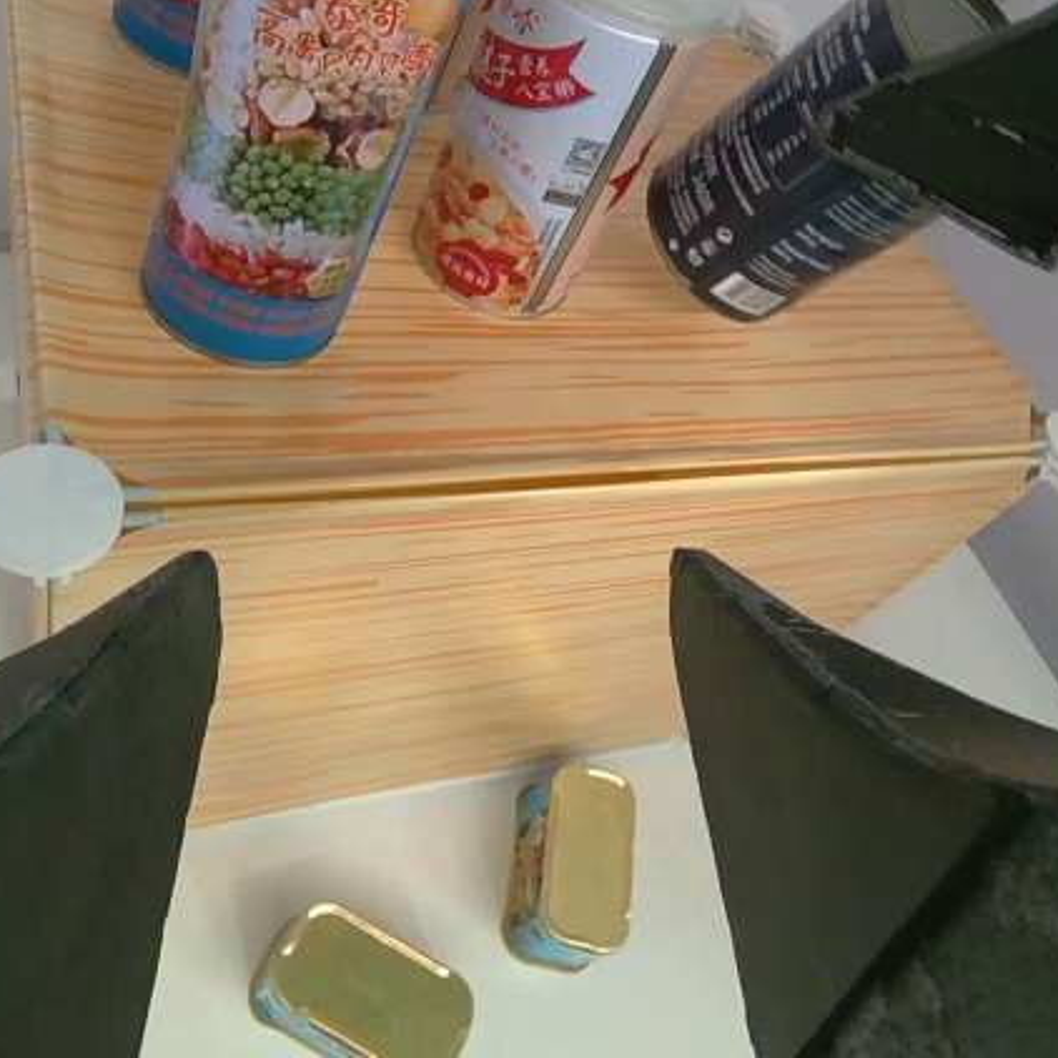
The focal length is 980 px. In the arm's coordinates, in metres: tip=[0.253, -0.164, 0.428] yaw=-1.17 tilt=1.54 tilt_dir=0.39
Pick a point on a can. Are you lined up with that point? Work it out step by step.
Can: pixel (758, 216)
Spot straight below the gripper: (177, 1010)
Error right in the picture ≈ 0.122 m
Error up in the picture ≈ 0.182 m
Picture right, in the arm's axes = (cos(yaw), sin(yaw)) = (cos(-1.17), sin(-1.17)) = (0.390, -0.921)
Picture up, in the arm's axes = (-sin(yaw), cos(yaw)) = (0.921, 0.390)
Move = error right × picture right + error up × picture up = 0.122 × (0.390, -0.921) + 0.182 × (0.921, 0.390) = (0.215, -0.041) m
Goal = tip + move = (0.253, -0.164) + (0.215, -0.041) = (0.468, -0.205) m
Distance to move = √(0.215² + (-0.041)²) = 0.219 m
Lined up (within 0.02 m)? 0.219 ≥ 0.02, so no
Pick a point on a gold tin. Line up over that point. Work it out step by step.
Gold tin: pixel (567, 913)
Spot straight below the gripper: (177, 1010)
Error right in the picture ≈ 0.184 m
Error up in the picture ≈ 0.044 m
Picture right, in the arm's axes = (cos(yaw), sin(yaw)) = (cos(-1.17), sin(-1.17)) = (0.390, -0.921)
Picture up, in the arm's axes = (-sin(yaw), cos(yaw)) = (0.921, 0.390)
Move = error right × picture right + error up × picture up = 0.184 × (0.390, -0.921) + 0.044 × (0.921, 0.390) = (0.112, -0.152) m
Goal = tip + move = (0.253, -0.164) + (0.112, -0.152) = (0.365, -0.316) m
Distance to move = √(0.112² + (-0.152)²) = 0.189 m
Lined up before moving (within 0.02 m)? 0.189 ≥ 0.02, so no
